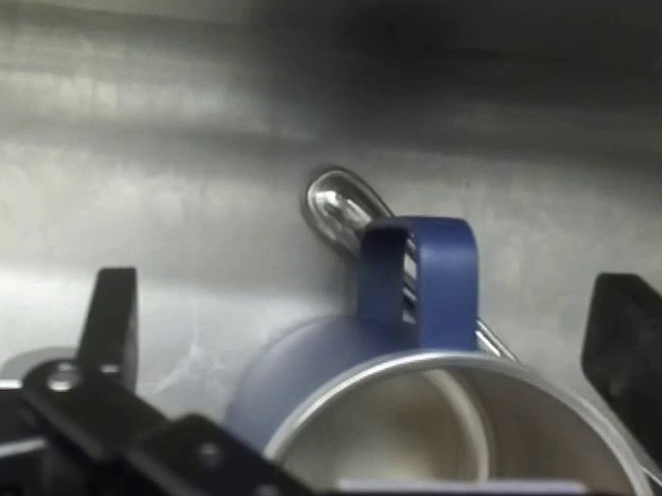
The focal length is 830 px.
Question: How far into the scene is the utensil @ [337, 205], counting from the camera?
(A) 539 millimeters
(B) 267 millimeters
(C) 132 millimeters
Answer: (B) 267 millimeters

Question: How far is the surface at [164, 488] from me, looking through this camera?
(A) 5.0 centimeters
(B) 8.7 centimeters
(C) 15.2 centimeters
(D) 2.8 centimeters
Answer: (B) 8.7 centimeters

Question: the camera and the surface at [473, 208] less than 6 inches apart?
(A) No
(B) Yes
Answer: (A) No

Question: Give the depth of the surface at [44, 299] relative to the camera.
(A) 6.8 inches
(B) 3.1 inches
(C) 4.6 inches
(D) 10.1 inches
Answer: (D) 10.1 inches

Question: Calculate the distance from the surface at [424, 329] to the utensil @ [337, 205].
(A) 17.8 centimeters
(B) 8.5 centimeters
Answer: (B) 8.5 centimeters

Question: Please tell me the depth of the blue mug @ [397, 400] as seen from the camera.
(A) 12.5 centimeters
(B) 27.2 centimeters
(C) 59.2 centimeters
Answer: (B) 27.2 centimeters

